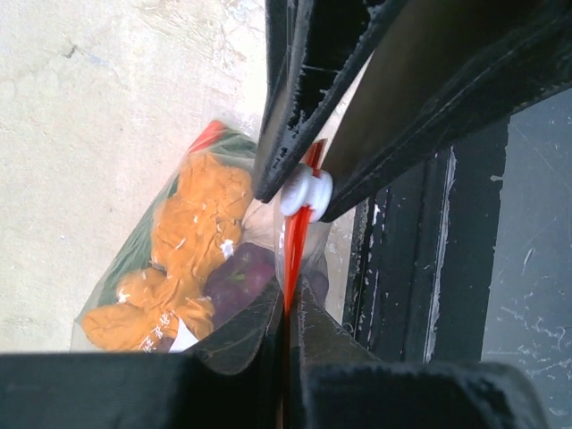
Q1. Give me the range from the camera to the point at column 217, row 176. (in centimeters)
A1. ~22.5 centimeters

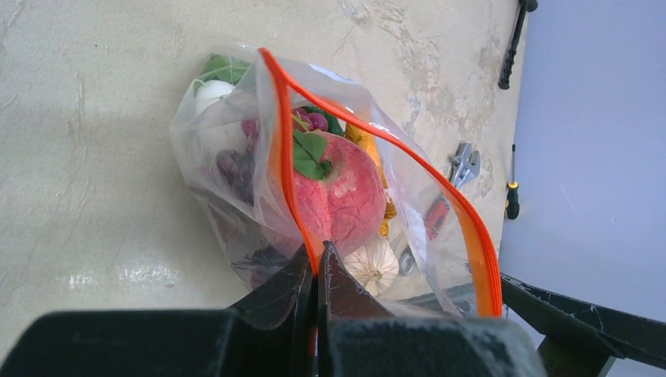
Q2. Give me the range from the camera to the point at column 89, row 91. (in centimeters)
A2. ~23.1 centimeters

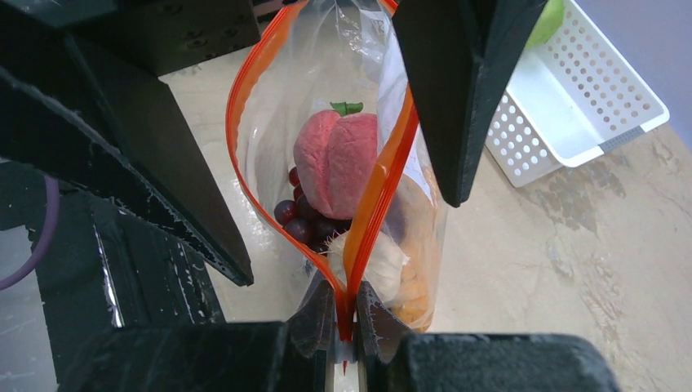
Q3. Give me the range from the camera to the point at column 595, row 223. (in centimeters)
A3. ~44.7 centimeters

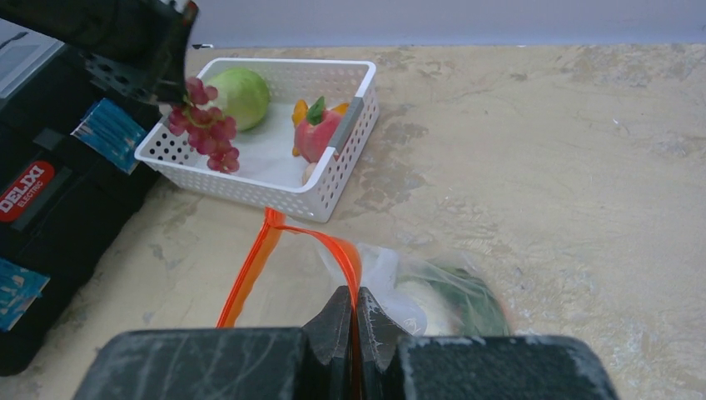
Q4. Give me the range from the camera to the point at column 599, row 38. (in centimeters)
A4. ~49.6 centimeters

